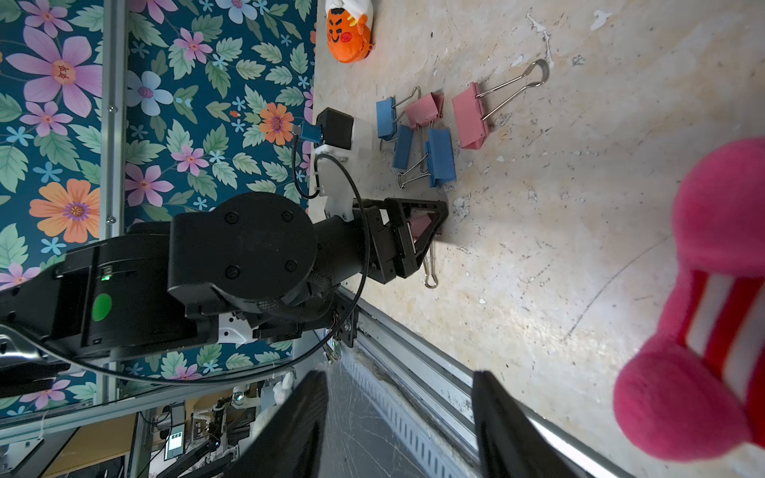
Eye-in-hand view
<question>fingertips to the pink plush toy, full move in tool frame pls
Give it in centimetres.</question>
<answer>right by 10.5, then down by 0.3, then forward by 0.0</answer>
